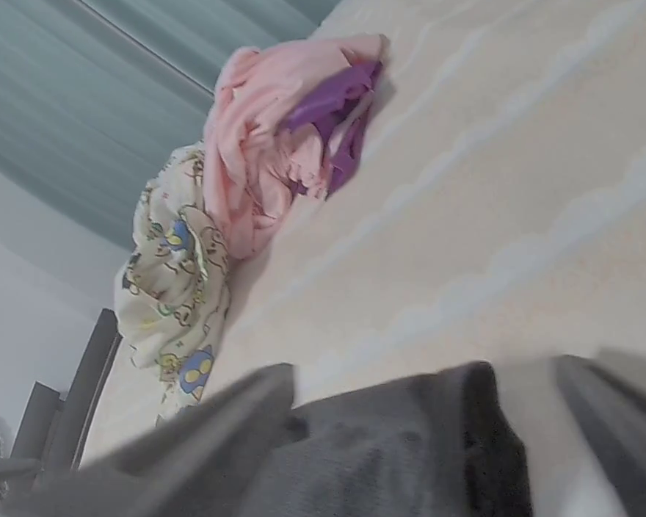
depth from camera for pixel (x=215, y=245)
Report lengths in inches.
15.0

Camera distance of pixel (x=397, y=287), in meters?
0.176

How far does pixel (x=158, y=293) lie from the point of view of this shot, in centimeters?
34.2

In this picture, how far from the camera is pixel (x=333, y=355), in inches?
7.9

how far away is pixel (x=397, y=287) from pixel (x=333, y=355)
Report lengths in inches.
2.1

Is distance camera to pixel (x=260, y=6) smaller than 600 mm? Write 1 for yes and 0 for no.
0

